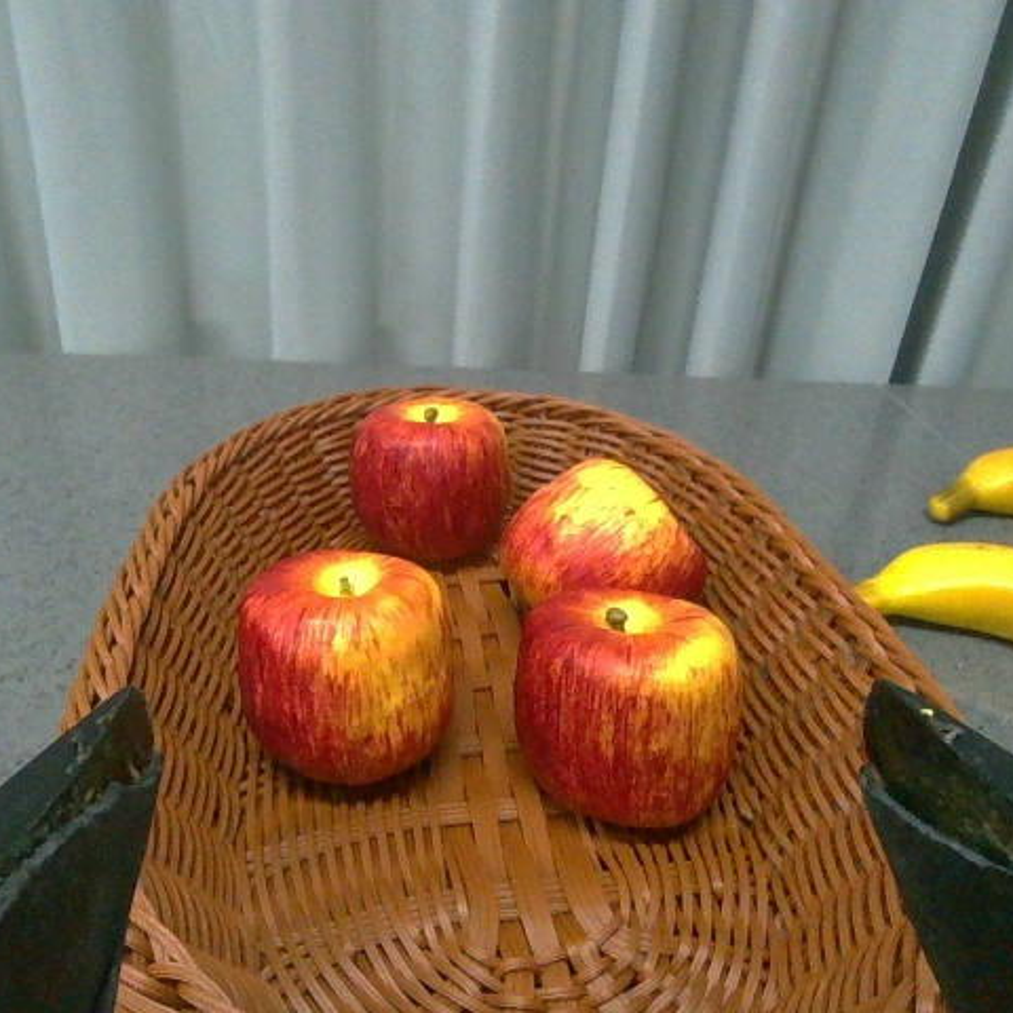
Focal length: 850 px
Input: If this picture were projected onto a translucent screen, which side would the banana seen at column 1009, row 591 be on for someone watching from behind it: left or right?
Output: left
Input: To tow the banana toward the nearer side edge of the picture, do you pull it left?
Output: no
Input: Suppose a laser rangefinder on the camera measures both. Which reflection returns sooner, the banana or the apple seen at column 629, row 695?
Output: the apple
